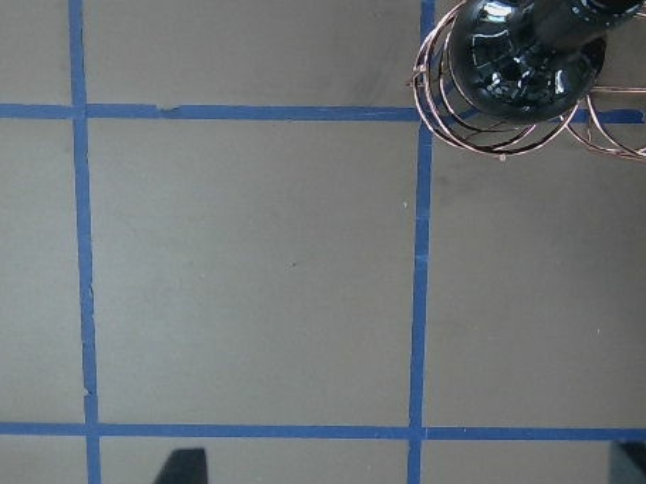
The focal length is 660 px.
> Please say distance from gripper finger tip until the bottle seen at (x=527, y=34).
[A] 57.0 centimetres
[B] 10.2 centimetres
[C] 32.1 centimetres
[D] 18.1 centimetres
[D] 18.1 centimetres
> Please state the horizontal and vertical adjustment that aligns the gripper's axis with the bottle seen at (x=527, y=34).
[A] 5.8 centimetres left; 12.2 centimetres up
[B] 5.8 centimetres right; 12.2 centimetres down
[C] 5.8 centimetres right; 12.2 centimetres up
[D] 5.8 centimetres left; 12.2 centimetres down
[C] 5.8 centimetres right; 12.2 centimetres up
